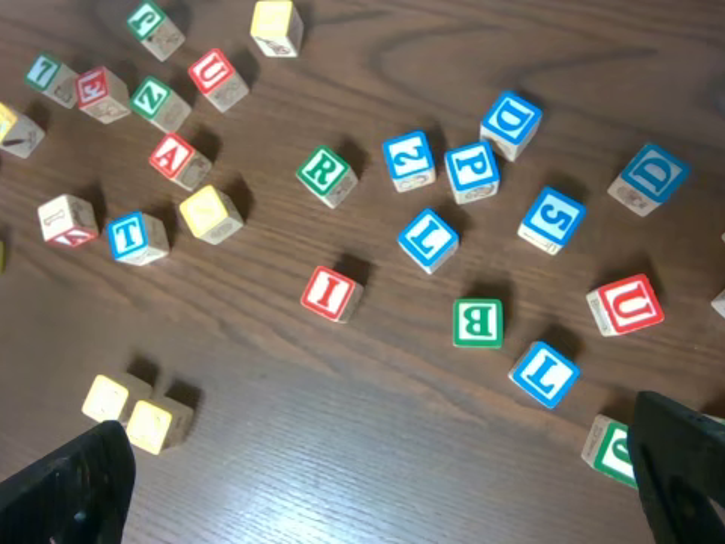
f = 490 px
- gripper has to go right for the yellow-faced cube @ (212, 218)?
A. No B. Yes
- A
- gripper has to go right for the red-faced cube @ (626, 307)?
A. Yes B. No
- A
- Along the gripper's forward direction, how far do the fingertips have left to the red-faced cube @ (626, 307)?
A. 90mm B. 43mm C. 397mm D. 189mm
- D
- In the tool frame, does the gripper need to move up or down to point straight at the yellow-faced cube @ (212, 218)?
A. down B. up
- A
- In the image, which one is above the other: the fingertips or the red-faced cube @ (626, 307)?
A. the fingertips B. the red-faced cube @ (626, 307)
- B
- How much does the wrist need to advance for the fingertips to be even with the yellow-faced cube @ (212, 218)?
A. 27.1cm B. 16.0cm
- A
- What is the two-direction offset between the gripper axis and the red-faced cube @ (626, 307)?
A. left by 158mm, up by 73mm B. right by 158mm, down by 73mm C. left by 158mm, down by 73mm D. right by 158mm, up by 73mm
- B
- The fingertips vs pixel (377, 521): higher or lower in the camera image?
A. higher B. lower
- A
